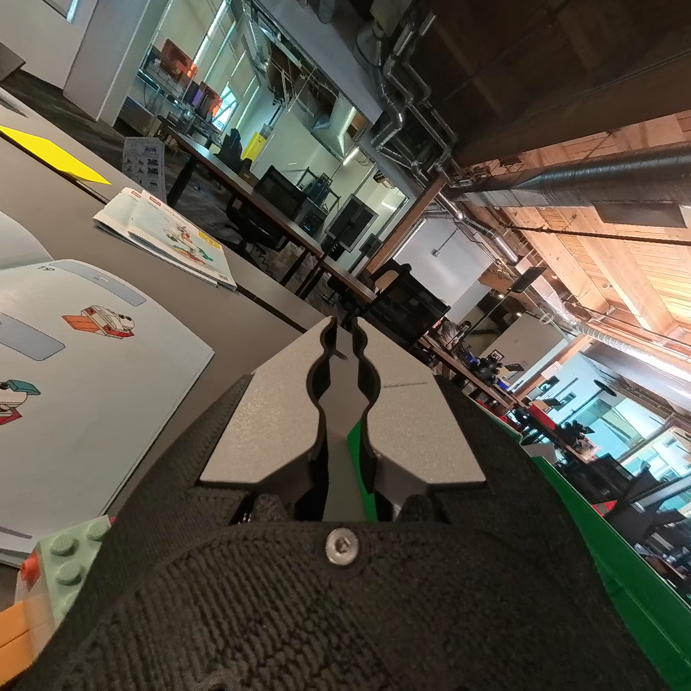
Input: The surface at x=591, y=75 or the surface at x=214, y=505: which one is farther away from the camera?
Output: The surface at x=591, y=75 is deeper.
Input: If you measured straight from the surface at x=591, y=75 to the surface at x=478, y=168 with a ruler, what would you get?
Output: Best guess: 185 centimetres.
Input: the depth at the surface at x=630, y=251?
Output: Estimated at 426 centimetres.
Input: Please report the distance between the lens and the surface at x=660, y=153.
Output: The camera is 206 centimetres from the surface at x=660, y=153.
